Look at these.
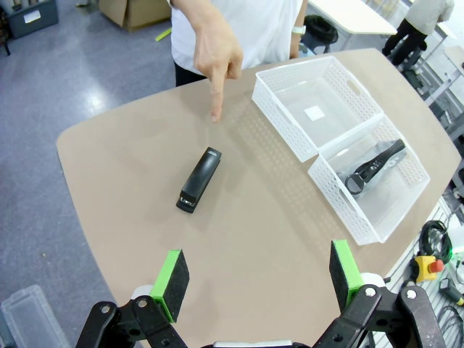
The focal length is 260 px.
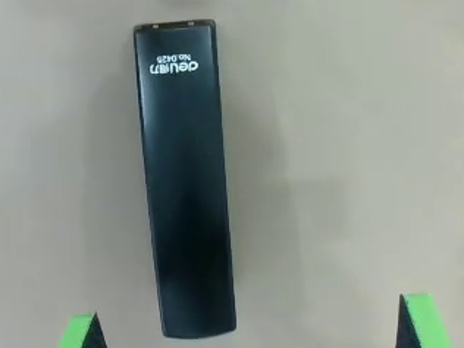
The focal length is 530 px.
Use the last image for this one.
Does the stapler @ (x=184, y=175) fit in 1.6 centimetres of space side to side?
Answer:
no
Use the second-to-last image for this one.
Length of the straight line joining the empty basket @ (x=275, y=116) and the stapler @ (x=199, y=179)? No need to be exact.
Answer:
23 centimetres
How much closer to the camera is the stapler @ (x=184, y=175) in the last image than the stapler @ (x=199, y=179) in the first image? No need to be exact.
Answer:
24 centimetres
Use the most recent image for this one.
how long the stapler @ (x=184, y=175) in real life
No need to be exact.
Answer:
11 centimetres
